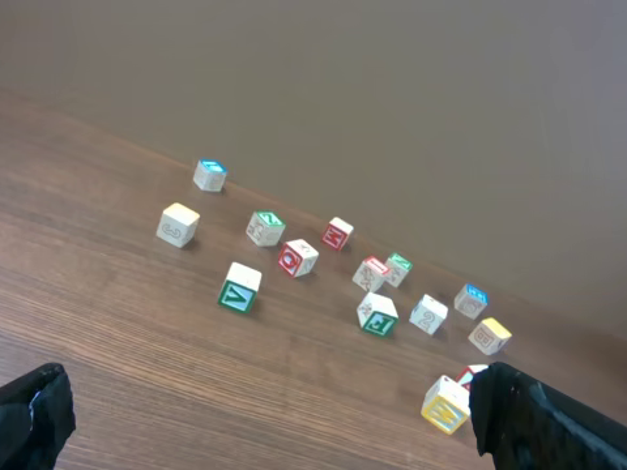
Q: Does nudging the cream cube at (178, 223) on its right side, as the camera sees it, move it farther or closer, relative to the green-and-white cube at (375, 311)?
A) farther
B) closer
A: A)
Q: In a photo editor, should I drag the green-and-white cube at (375, 311) left or right to bring it horizontally closer to the cream cube at (178, 223)?
A) left
B) right
A: A)
